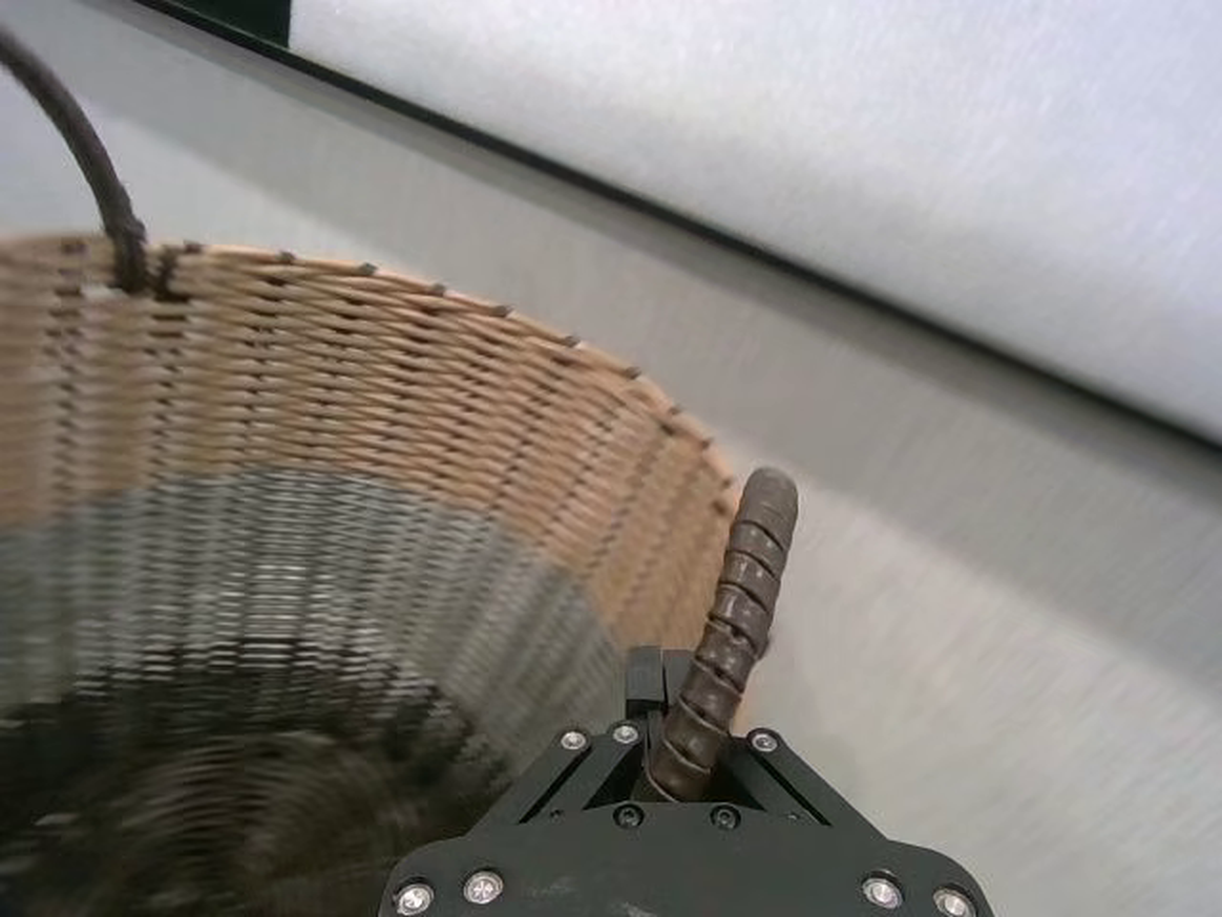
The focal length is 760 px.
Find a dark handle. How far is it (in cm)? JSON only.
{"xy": [694, 711], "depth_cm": 13.2}
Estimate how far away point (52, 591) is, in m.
0.36
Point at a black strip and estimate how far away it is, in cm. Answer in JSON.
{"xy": [1131, 409], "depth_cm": 38.7}
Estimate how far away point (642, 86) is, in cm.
46.4
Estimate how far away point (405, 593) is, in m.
0.47
